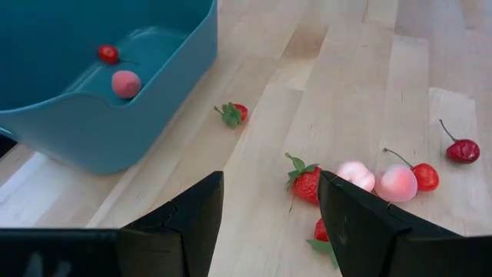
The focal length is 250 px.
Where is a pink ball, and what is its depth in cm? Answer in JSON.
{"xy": [125, 80], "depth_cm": 29.7}
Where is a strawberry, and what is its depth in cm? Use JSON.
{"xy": [234, 111], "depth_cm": 27.6}
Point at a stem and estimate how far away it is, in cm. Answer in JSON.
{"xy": [385, 149], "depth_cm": 25.4}
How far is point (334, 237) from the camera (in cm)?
8.8
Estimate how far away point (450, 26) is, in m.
0.368
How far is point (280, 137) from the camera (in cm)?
27.1
